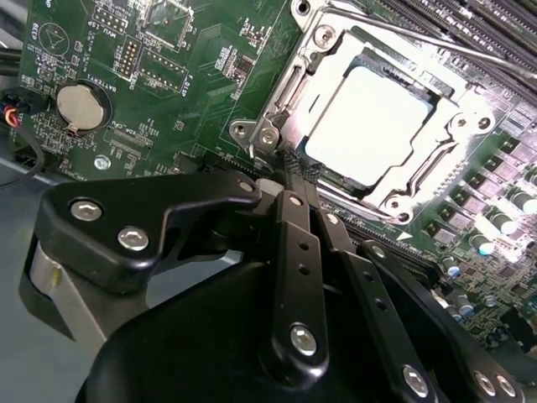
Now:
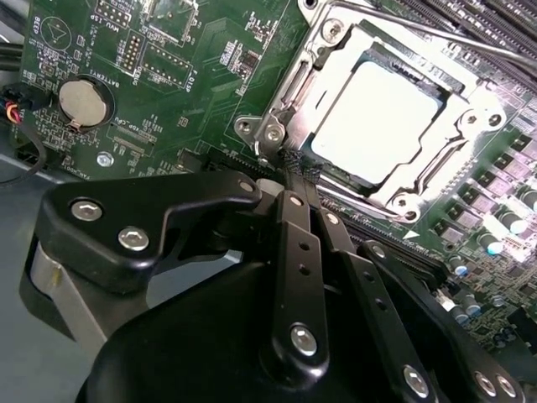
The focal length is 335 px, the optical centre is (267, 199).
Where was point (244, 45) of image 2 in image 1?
[239, 51]
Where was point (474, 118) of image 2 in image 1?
[464, 121]
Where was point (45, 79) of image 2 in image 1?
[43, 84]
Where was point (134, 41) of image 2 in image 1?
[131, 47]
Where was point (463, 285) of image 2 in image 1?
[456, 285]
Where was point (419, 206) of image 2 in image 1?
[412, 207]
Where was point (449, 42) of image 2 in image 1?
[438, 48]
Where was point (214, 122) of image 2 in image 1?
[209, 126]
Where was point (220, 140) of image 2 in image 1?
[215, 144]
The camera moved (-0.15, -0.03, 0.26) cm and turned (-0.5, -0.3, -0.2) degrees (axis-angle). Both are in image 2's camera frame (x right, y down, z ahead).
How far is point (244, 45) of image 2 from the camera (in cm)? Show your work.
In image 1: (239, 51)
Lens distortion: small
Corrected for the turn = (239, 51) rotated by (0.5, 0.3, 0.2) degrees = (241, 47)
Parallax in x = 241 - 244 = -3 px, too small to triangulate
Depth ~ 13.3 cm
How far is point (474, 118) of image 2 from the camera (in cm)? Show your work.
In image 1: (464, 121)
Lens distortion: small
Corrected for the turn = (464, 121) rotated by (0.5, 0.3, 0.2) degrees = (467, 118)
Parallax in x = 467 - 474 = -7 px, too small to triangulate
Depth ~ 13.8 cm
